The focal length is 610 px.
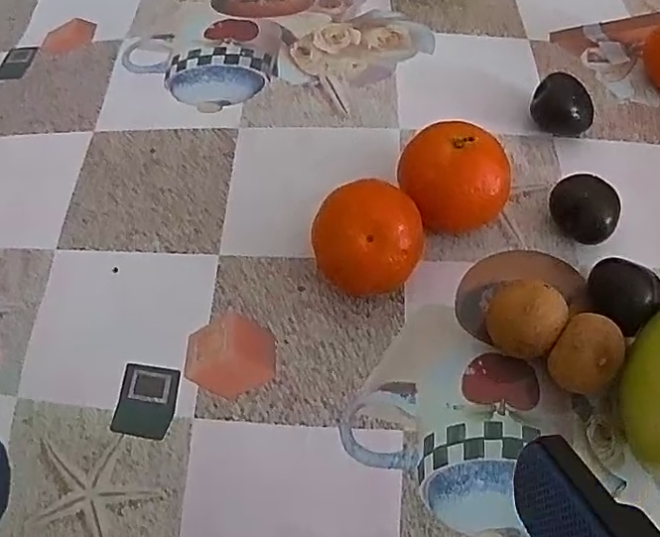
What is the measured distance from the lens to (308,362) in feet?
0.651

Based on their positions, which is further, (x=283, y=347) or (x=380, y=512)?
(x=283, y=347)

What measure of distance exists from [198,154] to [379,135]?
7.4 cm

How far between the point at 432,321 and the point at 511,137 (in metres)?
0.091

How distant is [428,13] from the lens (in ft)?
0.920

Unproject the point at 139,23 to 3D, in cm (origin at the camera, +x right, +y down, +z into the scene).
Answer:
(-9.6, -12.7, 28.6)

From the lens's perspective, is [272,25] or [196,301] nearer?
[196,301]

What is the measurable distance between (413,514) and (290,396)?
54mm

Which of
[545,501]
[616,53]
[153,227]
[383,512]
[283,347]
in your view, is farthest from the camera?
[616,53]

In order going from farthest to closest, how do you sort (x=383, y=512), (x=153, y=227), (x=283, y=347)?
(x=153, y=227) > (x=283, y=347) > (x=383, y=512)

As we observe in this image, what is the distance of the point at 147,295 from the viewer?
8.32 inches

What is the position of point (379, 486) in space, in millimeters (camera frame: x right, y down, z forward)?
(16, 66, 178)

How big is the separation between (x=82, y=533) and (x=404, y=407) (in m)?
0.111

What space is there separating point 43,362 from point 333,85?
0.165 m

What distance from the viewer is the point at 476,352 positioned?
19.9cm

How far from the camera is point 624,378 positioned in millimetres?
172

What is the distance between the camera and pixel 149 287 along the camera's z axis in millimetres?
213

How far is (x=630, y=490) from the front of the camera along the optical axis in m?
0.174

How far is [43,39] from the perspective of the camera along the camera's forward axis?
0.935 feet

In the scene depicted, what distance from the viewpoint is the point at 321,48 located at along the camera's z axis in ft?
0.878

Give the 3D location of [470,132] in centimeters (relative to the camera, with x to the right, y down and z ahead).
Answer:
(4.9, -4.6, 20.3)

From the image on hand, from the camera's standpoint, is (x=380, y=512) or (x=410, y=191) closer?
(x=380, y=512)

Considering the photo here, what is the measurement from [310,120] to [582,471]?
0.190 m
